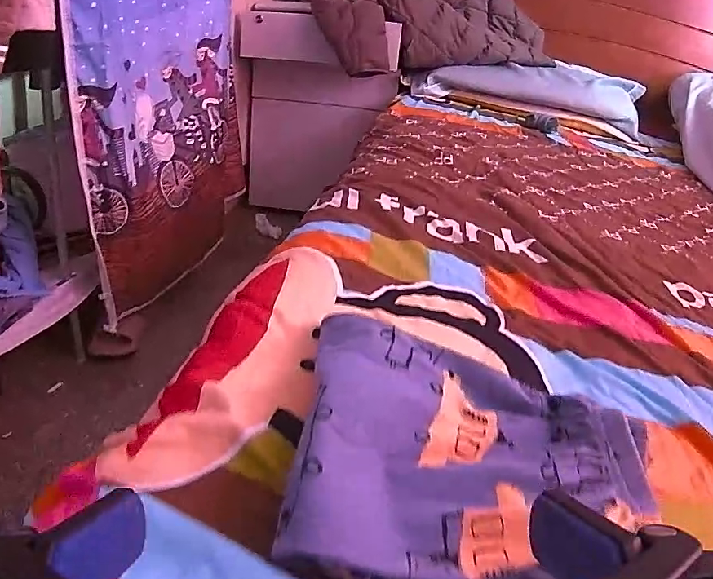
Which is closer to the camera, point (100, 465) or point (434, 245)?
point (100, 465)

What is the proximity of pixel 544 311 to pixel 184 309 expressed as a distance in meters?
0.86

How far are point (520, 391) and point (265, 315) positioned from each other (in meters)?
0.20

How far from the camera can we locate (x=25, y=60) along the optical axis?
2.214 feet

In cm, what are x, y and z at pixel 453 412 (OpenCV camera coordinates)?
(5.8, 7.2, 35.1)

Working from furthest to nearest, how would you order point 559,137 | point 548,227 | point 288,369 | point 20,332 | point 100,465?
point 559,137, point 20,332, point 548,227, point 288,369, point 100,465

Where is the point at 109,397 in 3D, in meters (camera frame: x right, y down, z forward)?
(-0.432, 0.183, 0.986)

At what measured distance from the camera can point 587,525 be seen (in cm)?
10.4

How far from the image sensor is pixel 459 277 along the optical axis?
0.60m

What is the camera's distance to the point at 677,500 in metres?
0.35

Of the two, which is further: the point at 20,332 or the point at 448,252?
the point at 20,332

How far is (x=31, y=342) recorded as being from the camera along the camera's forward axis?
1077mm

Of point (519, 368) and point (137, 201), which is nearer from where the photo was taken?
point (519, 368)

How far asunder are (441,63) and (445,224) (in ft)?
3.07

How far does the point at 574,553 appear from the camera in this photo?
0.350 feet

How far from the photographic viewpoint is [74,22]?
730 millimetres

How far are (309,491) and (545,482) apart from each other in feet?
0.41

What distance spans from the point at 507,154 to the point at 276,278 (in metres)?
0.77

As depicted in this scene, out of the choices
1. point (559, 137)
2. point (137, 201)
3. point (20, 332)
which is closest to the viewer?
point (20, 332)

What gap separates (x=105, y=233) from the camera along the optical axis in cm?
95.5

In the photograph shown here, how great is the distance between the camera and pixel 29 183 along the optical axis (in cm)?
105.0

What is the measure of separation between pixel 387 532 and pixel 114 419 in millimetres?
807

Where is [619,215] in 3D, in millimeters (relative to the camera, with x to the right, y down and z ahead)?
(422, -125, 908)
